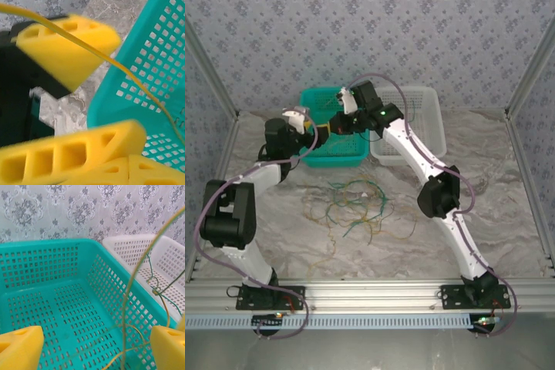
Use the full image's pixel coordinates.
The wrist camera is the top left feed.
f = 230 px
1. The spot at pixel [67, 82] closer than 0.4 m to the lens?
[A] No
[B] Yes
[B] Yes
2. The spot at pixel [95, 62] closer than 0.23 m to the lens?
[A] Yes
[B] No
[A] Yes
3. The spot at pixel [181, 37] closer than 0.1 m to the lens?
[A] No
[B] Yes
[A] No
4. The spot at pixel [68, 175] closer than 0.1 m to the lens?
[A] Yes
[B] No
[A] Yes
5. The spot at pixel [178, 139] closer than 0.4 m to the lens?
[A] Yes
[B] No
[A] Yes
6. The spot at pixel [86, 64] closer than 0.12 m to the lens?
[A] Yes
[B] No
[B] No
